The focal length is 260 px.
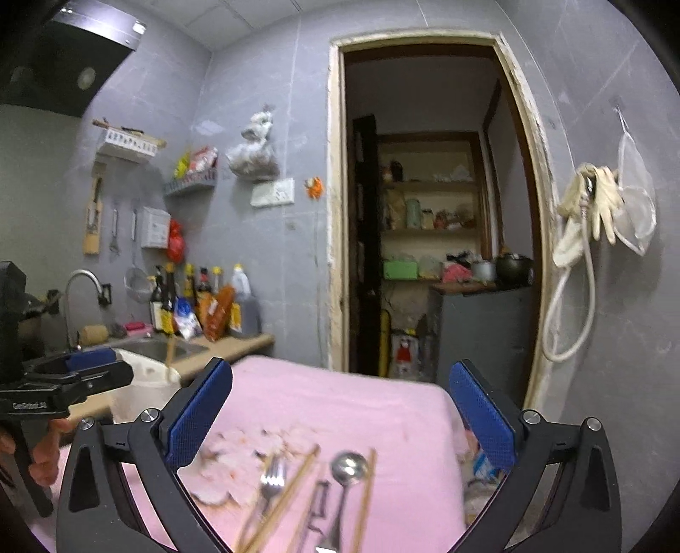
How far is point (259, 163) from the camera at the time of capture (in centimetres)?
79.9

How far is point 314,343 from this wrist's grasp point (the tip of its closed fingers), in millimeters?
759

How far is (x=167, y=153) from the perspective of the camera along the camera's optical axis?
913mm

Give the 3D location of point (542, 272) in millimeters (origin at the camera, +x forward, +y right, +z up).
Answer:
(661, 667, 37)

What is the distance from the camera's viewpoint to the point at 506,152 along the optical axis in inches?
47.66

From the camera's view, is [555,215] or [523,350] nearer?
[555,215]

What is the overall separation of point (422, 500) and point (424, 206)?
2.077 m

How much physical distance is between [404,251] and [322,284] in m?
1.375

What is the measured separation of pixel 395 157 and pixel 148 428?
231.7 cm

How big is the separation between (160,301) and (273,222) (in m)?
0.531

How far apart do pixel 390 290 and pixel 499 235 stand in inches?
37.86

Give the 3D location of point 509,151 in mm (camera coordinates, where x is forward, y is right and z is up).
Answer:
(1153, 1021, 784)

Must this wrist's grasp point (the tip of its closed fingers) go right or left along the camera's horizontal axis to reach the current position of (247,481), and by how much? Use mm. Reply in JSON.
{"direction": "left", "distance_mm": 107}

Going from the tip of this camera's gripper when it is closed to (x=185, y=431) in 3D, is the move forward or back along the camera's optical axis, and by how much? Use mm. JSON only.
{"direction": "back", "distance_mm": 66}

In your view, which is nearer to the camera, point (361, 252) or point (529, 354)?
point (529, 354)

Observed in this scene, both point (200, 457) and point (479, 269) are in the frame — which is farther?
point (479, 269)

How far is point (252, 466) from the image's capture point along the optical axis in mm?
256

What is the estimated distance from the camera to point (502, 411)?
0.065m

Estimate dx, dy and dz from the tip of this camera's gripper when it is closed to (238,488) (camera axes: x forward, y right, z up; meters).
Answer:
(0.084, -0.114, -0.195)

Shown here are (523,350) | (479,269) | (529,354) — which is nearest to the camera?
(529,354)

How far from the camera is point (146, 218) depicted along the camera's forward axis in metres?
0.827

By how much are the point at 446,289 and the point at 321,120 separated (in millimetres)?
875

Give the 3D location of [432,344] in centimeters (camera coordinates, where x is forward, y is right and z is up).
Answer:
(126.9, 49.2, -31.4)

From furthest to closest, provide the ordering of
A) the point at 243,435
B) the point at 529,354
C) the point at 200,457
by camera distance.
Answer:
1. the point at 529,354
2. the point at 243,435
3. the point at 200,457

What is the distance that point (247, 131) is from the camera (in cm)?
79.2

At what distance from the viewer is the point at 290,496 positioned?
214 mm

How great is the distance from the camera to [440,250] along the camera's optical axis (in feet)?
6.433
